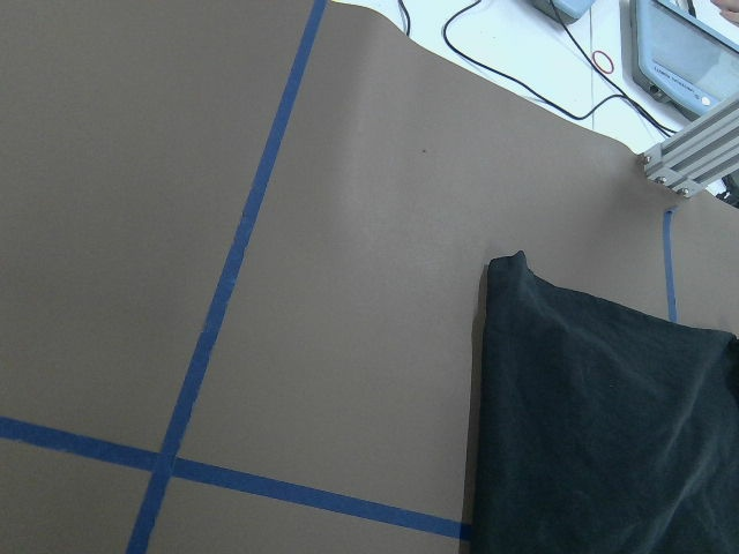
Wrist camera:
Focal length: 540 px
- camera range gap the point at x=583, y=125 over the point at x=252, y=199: 36.3 centimeters
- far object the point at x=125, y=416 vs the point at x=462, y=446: the point at x=462, y=446
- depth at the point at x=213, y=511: 29.6 centimeters
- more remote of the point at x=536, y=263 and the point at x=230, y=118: the point at x=536, y=263
